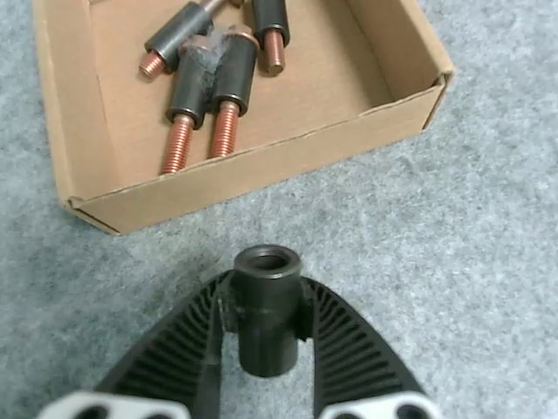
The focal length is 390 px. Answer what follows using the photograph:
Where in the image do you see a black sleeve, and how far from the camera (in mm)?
[267, 323], 112 mm

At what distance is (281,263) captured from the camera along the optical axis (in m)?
0.12

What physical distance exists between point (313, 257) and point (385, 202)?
0.131ft

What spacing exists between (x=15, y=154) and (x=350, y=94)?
16.8 cm

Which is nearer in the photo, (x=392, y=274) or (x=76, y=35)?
(x=392, y=274)

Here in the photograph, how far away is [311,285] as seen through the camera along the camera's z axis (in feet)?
0.40

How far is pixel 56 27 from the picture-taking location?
0.18 m

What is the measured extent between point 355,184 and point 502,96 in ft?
0.27

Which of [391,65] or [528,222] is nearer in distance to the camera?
[528,222]

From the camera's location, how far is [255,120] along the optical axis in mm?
191

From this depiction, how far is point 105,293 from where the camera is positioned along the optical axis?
16.6 centimetres

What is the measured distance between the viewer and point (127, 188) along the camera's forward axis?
142mm

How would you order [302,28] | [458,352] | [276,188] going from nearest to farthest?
[458,352] → [276,188] → [302,28]

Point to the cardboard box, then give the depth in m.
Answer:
[261,179], 0.170 m

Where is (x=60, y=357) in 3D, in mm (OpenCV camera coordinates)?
(-92, 59, 158)

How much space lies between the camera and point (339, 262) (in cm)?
16.1

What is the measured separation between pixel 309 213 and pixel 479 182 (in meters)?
0.07

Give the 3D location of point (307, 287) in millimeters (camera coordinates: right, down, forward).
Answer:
(6, 24, 121)

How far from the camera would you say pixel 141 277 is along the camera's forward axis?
0.17 metres
